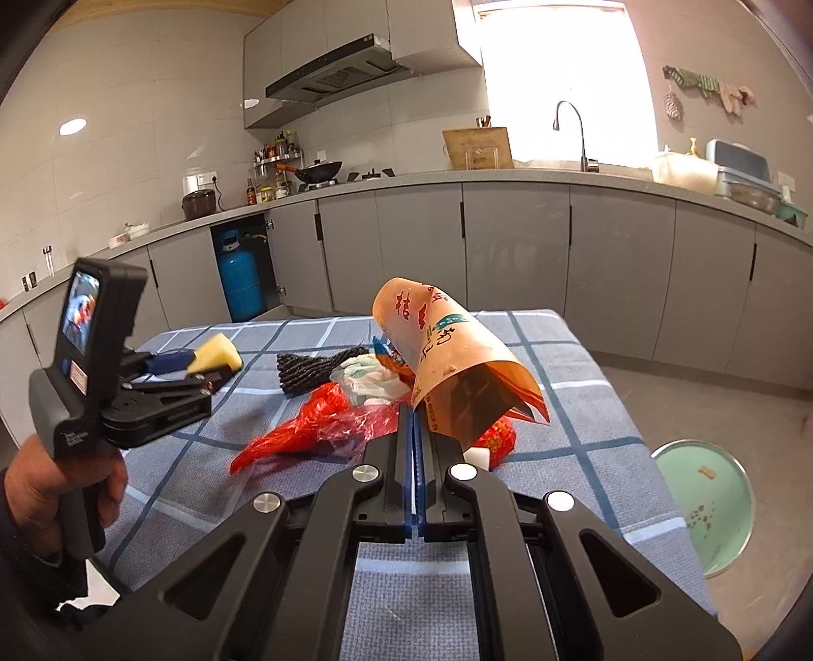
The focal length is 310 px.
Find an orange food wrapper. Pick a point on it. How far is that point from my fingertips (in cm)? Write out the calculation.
Where the fingertips would meet: pixel (409, 421), depth ~ 12.9 cm
Orange food wrapper: pixel (475, 395), depth ~ 12.3 cm
Forward = object depth - fingertip depth = 12.3 - 12.9 = -0.6 cm
Right of the fingertips ~ 2.7 cm
Down from the fingertips ~ -1.2 cm
Straight-line distance = sqrt(forward**2 + right**2 + down**2) = sqrt((-0.6)**2 + 2.7**2 + (-1.2)**2) = 3.0 cm
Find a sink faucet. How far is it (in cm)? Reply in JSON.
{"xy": [588, 163], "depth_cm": 117.5}
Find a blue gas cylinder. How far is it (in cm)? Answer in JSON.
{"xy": [238, 267], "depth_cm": 173.1}
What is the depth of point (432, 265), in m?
1.36
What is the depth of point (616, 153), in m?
1.13
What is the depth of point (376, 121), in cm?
171.2
